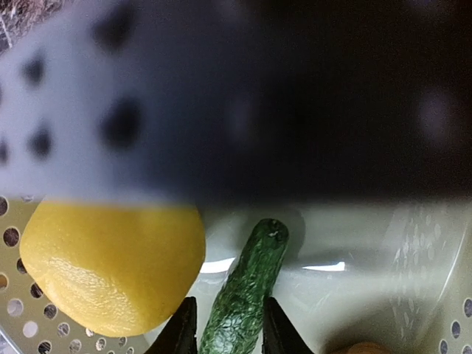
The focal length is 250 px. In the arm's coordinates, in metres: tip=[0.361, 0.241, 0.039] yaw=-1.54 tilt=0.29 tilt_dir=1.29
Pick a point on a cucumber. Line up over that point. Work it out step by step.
Cucumber: at (243, 288)
Going straight down, the gripper lands at: (230, 305)
Offset right in the image ≈ 0.004 m
Offset up in the image ≈ 0.010 m
Image right, in the arm's axes = (cos(yaw), sin(yaw)) = (cos(-1.54), sin(-1.54)) = (0.031, -1.000)
Image up, in the arm's axes = (-sin(yaw), cos(yaw)) = (1.000, 0.031)
Move = offset right × image right + offset up × image up = 0.004 × (0.031, -1.000) + 0.010 × (1.000, 0.031) = (0.010, -0.004) m
New position = tip + move = (0.361, 0.241) + (0.010, -0.004) = (0.371, 0.237) m
Length of the move = √(0.010² + (-0.004)²) = 0.011 m
Lined up before moving (within 0.02 m)? 0.011 < 0.02, so yes
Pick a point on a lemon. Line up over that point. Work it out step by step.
Lemon: at (110, 265)
Going straight down, the gripper lands at: (230, 305)
Offset right in the image ≈ -0.032 m
Offset up in the image ≈ 0.031 m
Image right, in the arm's axes = (cos(yaw), sin(yaw)) = (cos(-1.54), sin(-1.54)) = (0.031, -1.000)
Image up, in the arm's axes = (-sin(yaw), cos(yaw)) = (1.000, 0.031)
Move = offset right × image right + offset up × image up = -0.032 × (0.031, -1.000) + 0.031 × (1.000, 0.031) = (0.030, 0.033) m
New position = tip + move = (0.361, 0.241) + (0.030, 0.033) = (0.391, 0.274) m
Length of the move = √(0.030² + 0.033²) = 0.045 m
Lined up before moving (within 0.02 m)? 0.045 ≥ 0.02, so no
